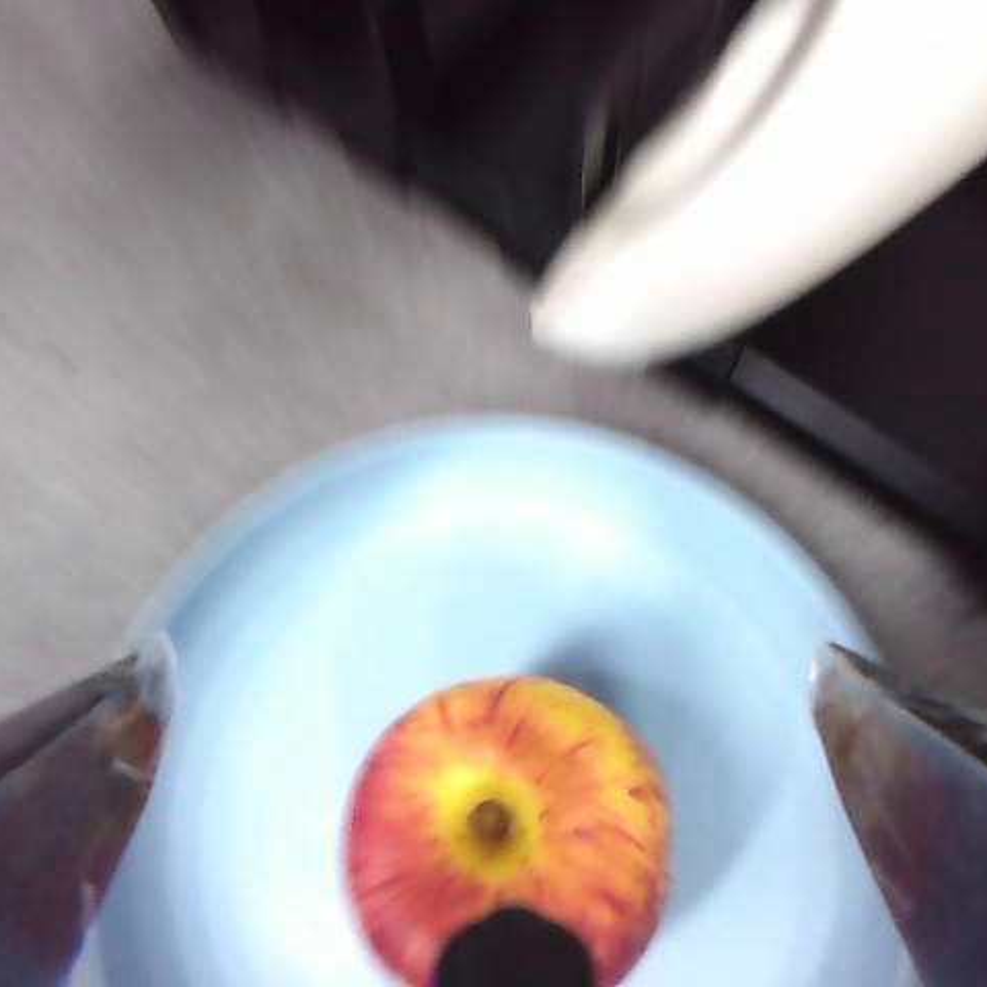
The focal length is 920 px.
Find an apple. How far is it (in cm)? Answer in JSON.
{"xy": [508, 796], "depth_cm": 17.5}
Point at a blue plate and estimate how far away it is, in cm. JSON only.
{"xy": [434, 556], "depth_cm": 25.4}
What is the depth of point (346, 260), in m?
0.287
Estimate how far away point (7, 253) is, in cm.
30.1
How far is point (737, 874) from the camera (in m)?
0.228
